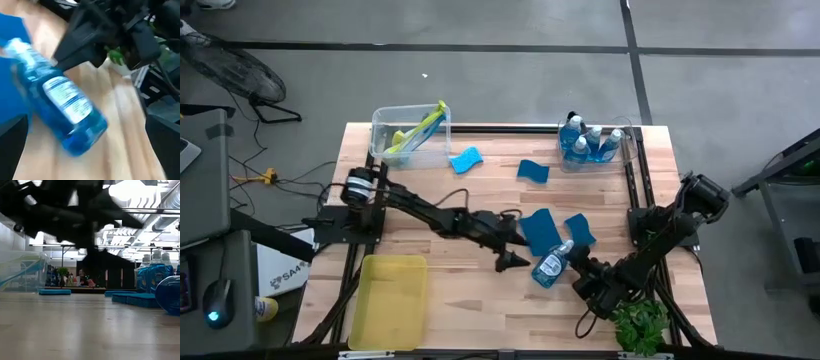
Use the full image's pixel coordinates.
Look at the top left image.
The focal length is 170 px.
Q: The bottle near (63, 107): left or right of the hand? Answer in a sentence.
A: Relative to the gripper, the bottle near (63, 107) is on the left.
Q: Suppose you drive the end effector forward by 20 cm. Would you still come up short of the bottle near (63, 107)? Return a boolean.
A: False
